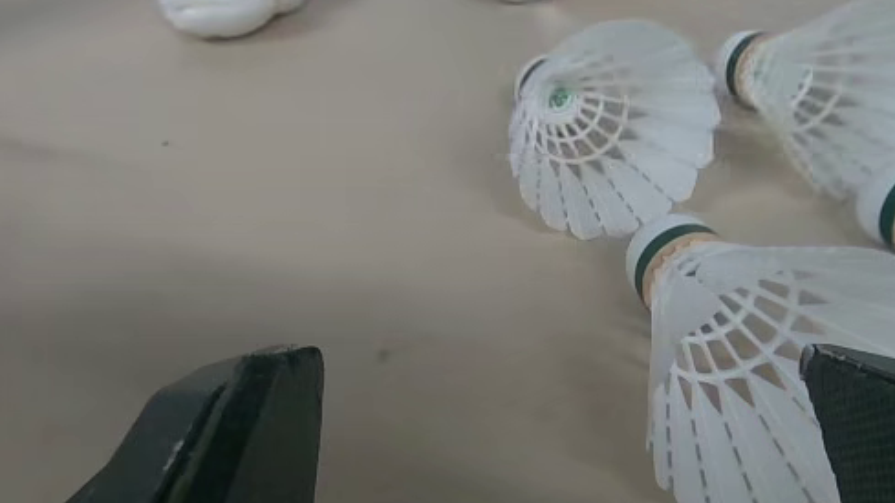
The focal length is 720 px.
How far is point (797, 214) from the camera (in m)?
0.221
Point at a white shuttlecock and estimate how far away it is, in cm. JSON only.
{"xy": [614, 117], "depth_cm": 22.2}
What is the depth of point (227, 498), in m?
0.063
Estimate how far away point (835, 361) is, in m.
0.094
